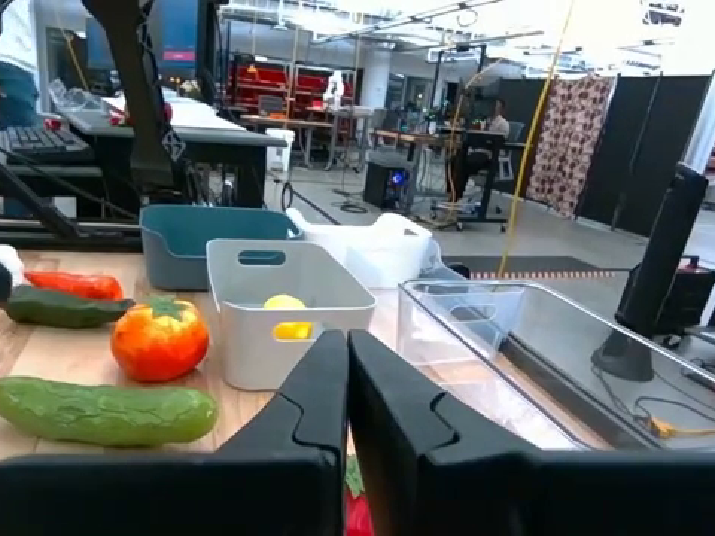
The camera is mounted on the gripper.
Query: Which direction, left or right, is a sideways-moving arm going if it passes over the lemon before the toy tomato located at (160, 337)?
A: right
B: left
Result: B
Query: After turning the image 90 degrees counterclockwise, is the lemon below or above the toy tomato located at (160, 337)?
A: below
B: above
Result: B
